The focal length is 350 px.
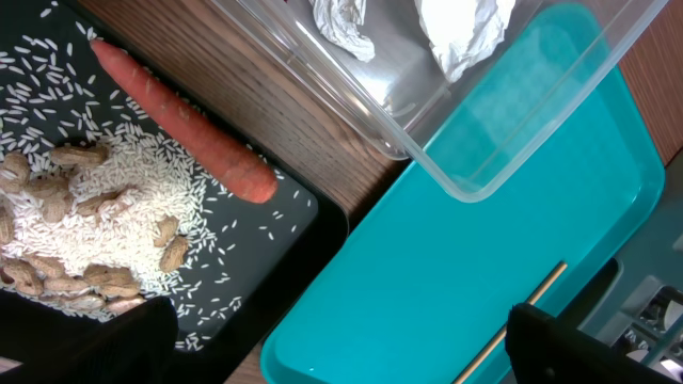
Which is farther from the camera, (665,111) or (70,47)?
(665,111)

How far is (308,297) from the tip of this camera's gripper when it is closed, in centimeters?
21.2

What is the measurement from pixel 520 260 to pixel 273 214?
0.904 feet

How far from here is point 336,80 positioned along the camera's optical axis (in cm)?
24.0

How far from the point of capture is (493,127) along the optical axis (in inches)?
11.74

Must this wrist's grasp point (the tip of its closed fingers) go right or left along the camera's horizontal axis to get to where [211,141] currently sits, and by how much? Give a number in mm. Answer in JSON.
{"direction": "left", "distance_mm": 78}

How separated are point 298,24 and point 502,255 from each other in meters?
0.297

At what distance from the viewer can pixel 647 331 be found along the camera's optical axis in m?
0.358

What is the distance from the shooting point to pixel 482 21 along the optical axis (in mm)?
229

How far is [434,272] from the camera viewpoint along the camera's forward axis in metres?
0.337

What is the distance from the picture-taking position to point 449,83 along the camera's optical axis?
10.43 inches

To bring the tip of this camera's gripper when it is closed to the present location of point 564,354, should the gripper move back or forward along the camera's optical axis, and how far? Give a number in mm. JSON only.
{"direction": "back", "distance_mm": 23}

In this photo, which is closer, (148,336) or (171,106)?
(148,336)

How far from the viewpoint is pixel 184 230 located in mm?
239

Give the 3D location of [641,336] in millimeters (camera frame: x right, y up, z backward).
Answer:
(314, -151, -361)

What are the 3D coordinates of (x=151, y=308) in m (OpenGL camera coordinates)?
(-0.047, -0.028, -0.084)

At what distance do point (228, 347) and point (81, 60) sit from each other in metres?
0.218

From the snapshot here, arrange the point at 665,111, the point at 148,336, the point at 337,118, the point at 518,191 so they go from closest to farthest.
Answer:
the point at 148,336 → the point at 337,118 → the point at 518,191 → the point at 665,111

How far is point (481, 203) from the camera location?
1.073ft

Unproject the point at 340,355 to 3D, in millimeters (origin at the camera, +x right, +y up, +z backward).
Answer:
(-2, -158, -335)

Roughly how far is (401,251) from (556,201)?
0.182m

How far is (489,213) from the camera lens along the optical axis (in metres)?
0.334

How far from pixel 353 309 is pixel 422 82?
0.206 meters

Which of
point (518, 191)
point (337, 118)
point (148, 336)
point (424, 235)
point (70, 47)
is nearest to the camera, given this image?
point (148, 336)

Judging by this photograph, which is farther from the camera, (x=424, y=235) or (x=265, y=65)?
(x=424, y=235)

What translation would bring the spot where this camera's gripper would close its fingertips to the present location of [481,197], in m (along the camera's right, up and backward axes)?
(0.076, 0.031, -0.092)

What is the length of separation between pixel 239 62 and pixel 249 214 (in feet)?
0.344
